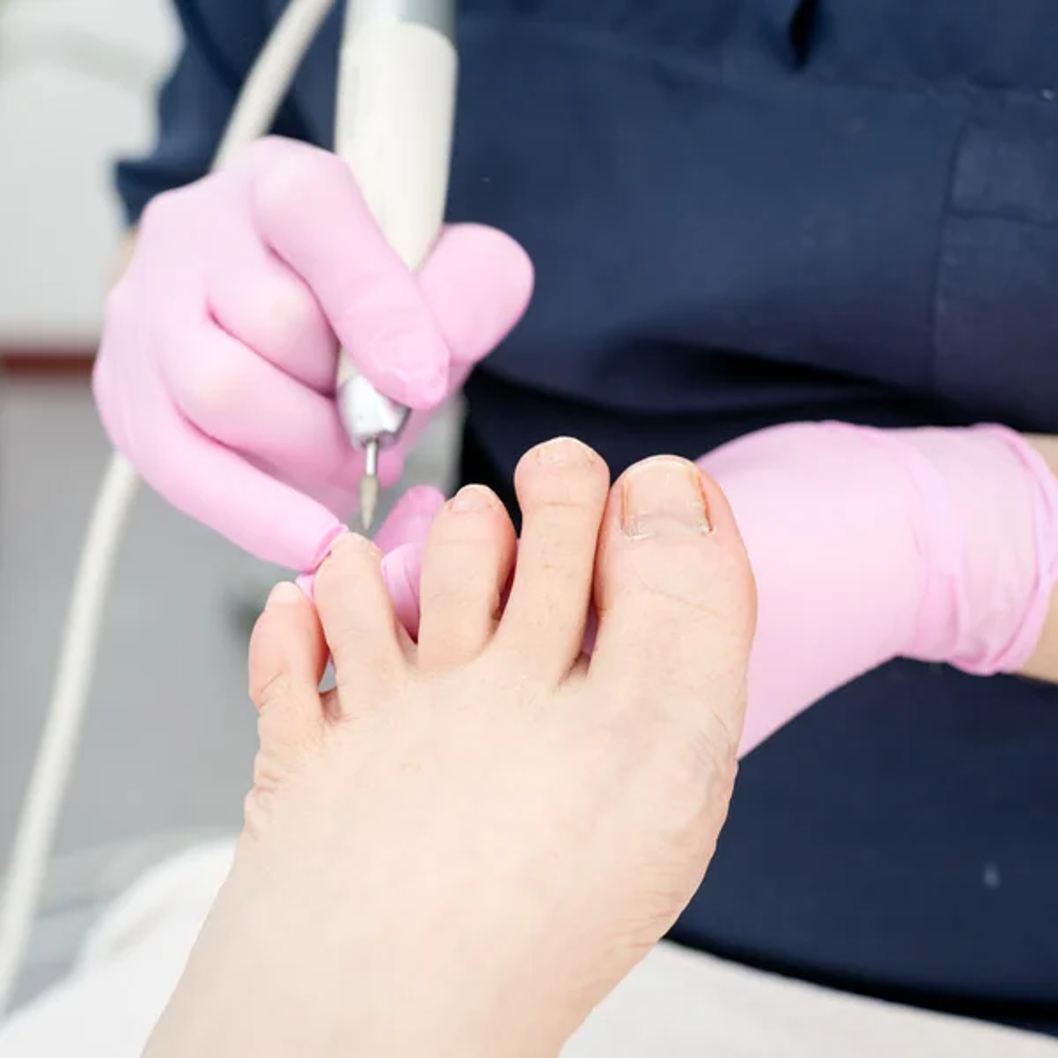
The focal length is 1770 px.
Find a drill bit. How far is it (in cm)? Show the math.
Position in the image: (369, 484)
Opposite edges: (365, 533), (372, 438)
Span in pixels = sqrt((372 - 365)^2 + (533 - 438)^2) = 95 px
True span: about 2.2 cm
Distance = focal length * true span / span in pixels = 1770 * 2.2 / 95 = 41.0 cm
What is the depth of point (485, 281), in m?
0.43
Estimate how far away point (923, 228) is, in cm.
41.7
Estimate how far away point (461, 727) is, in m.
0.37
